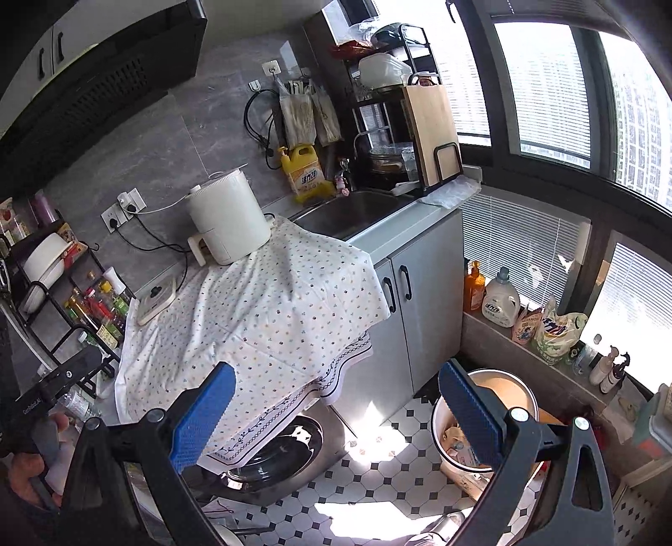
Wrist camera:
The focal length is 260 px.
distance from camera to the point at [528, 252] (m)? The depth is 0.723m.
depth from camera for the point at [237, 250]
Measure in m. 0.739m.
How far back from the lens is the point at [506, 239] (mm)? About 784mm from the camera.
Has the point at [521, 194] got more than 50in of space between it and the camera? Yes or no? No.
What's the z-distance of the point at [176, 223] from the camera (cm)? Roughly 81.2cm from the viewpoint.
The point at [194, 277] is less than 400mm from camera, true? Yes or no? No.
